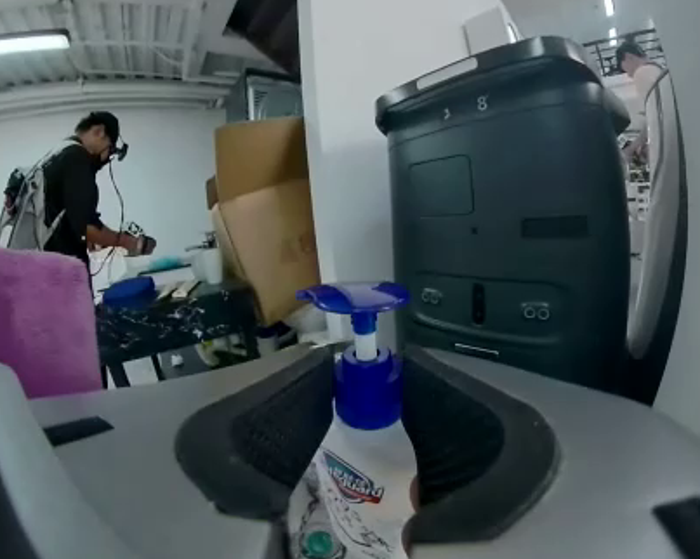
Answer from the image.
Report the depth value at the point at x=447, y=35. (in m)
0.983 m.

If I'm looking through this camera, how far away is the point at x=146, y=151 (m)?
2.337 m.

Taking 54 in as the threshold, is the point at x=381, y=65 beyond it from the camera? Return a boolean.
False

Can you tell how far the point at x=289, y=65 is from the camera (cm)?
186.0 cm.

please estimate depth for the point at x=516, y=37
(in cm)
100.9 cm.

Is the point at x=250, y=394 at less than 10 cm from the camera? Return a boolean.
True

